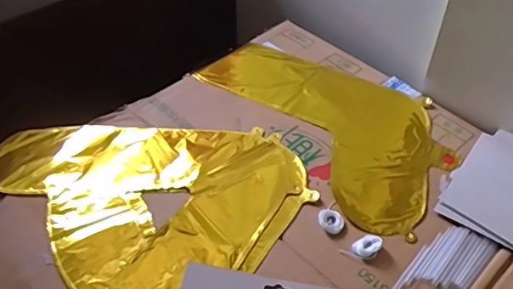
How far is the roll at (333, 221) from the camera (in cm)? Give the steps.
Opposite edges: (318, 221), (344, 221)
Actual size ≈ 3.0 cm
Size in pixels = 344 − 318 = 26 px
Focal length ≈ 520 px
Distance = focal length × actual size ÷ size in pixels = 520 × 3.0 ÷ 26 = 60.0 cm
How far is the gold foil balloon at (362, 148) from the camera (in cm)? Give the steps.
Opposite edges: (219, 59), (415, 241)
Actual size ≈ 36.9 cm
Size in pixels = √((415 − 219)² + (241 − 59)²) = 267 px
Distance = focal length × actual size ÷ size in pixels = 520 × 36.9 ÷ 267 = 71.9 cm
